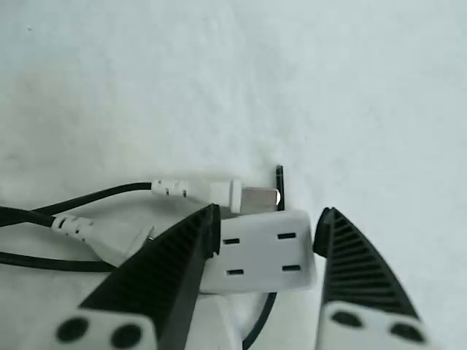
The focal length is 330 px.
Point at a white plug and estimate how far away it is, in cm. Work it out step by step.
Pixel: (114, 240)
Edges: (98, 256), (103, 220)
Size in the image = sqrt((103 - 98)**2 + (256 - 220)**2) = 36 px
Physical size ~ 1.5 cm
Depth = focal length * physical size / size in the image = 330 * 1.5 / 36 = 13.8 cm
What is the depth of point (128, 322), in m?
0.074
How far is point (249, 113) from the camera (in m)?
0.150
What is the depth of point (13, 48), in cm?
16.1
